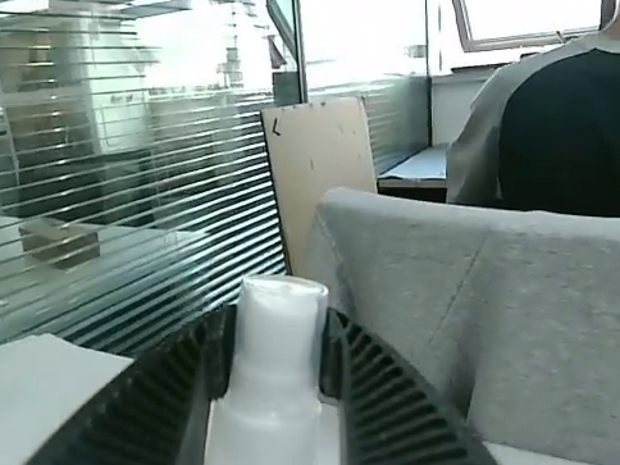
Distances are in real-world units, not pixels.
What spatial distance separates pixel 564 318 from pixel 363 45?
5.608 feet

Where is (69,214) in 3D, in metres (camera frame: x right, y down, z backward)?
(-0.367, -0.027, -0.876)

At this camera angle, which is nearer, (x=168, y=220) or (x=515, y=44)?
(x=168, y=220)

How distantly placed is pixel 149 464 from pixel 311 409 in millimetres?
55

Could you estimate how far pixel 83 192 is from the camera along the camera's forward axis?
2.949 ft

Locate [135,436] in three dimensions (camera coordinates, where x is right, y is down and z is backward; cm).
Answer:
(-2.7, 3.2, -9.0)

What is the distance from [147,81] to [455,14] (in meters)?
2.362

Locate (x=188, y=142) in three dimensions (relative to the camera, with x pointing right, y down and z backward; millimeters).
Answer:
(-237, -176, -1127)

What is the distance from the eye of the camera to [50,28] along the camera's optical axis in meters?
0.836

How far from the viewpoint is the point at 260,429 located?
0.130 m

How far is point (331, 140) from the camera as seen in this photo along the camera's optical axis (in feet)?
5.184

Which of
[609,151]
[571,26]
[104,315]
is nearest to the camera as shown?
[609,151]

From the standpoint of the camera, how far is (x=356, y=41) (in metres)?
1.926

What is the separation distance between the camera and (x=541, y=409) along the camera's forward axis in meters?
0.453

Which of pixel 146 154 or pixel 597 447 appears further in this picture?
pixel 146 154

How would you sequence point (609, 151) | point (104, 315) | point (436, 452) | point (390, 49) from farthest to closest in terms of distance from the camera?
1. point (390, 49)
2. point (104, 315)
3. point (609, 151)
4. point (436, 452)

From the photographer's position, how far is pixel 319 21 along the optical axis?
5.407ft

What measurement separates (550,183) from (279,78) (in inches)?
34.70

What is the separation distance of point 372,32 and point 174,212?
4.127ft

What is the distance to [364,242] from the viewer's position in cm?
50.4

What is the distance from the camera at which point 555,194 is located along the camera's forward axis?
696mm

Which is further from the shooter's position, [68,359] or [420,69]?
[420,69]

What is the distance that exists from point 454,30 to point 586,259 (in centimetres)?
284.5
